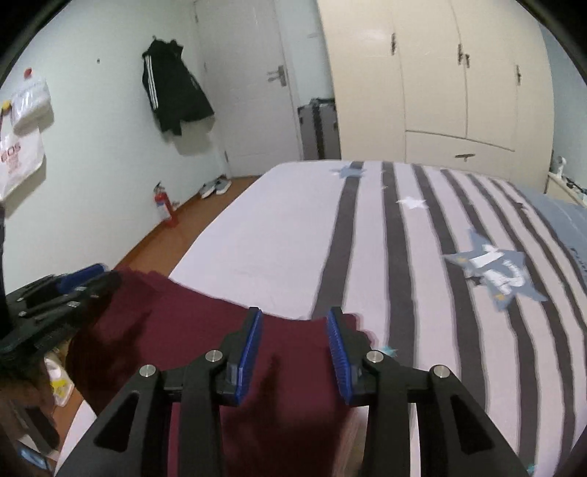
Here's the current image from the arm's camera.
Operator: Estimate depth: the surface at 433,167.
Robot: 47.5 centimetres.
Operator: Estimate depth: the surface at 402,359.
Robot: 19.2 centimetres.
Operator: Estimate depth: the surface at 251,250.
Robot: 36.4 centimetres.
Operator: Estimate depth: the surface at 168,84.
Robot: 124.2 centimetres.
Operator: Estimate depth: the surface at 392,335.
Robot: 21.4 centimetres.
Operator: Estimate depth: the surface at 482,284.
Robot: 22.4 centimetres.
